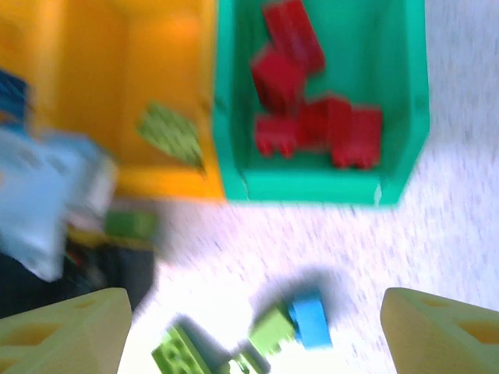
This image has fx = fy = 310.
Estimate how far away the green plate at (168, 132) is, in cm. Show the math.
True size ≈ 3.3 cm
Edges: (165, 154), (185, 119)
Apparent size = sqrt((185 - 165)^2 + (154 - 119)^2) = 40 px
Depth = focal length * true size / apparent size = 310 * 3.3 / 40 = 25.6 cm
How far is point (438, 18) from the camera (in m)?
0.240
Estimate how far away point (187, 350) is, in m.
0.240
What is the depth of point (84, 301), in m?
0.080
